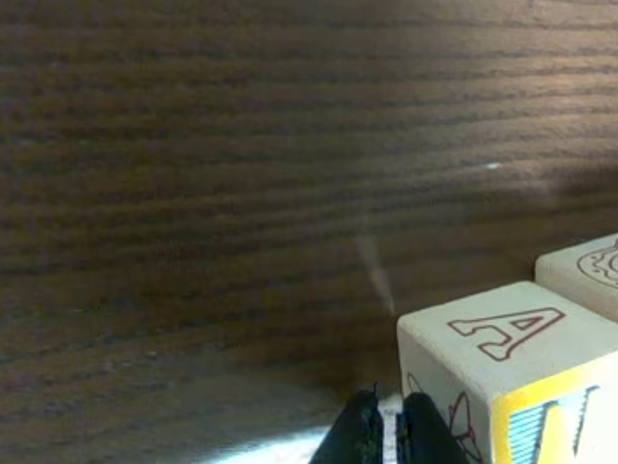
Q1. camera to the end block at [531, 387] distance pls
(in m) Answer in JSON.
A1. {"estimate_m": 0.077}

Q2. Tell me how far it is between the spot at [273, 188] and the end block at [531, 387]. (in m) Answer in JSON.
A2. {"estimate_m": 0.049}

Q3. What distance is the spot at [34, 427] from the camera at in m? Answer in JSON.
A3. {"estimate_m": 0.090}

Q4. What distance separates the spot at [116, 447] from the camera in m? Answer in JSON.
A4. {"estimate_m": 0.094}

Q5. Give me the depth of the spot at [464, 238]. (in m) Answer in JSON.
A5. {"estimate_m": 0.103}

